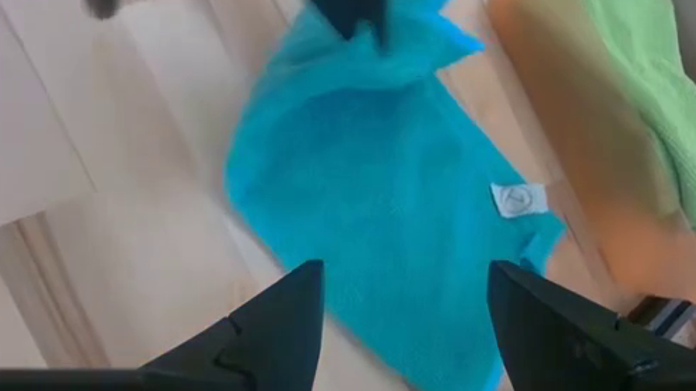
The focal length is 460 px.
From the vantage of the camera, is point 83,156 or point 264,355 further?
point 83,156

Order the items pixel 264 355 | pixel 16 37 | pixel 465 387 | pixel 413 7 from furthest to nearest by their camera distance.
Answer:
pixel 465 387 → pixel 16 37 → pixel 413 7 → pixel 264 355

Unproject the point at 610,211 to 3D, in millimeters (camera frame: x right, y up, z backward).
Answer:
(173, -11, -292)

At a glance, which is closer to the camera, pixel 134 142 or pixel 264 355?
pixel 264 355

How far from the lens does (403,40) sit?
187 millimetres

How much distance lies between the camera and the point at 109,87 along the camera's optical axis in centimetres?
21.1

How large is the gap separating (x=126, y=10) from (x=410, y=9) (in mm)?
139

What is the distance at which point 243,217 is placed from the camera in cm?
21.9

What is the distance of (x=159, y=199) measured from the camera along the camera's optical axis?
208 millimetres

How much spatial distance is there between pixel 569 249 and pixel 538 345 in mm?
249

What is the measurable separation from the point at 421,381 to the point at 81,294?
0.528 feet

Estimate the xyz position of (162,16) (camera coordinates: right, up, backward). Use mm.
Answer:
(-91, 89, -228)

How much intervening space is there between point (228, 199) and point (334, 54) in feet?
0.285

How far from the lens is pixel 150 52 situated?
22.1cm

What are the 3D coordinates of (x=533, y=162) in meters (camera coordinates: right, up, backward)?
(0.125, 0.022, -0.302)

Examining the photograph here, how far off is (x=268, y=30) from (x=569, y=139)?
205 millimetres

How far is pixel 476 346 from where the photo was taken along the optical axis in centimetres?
24.3

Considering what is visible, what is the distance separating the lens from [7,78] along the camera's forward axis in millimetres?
197

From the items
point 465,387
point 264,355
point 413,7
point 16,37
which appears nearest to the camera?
point 264,355

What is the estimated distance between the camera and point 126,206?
0.203 meters

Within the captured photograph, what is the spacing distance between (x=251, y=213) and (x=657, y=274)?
25.4 cm

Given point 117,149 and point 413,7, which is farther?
point 117,149

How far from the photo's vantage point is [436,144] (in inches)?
10.60
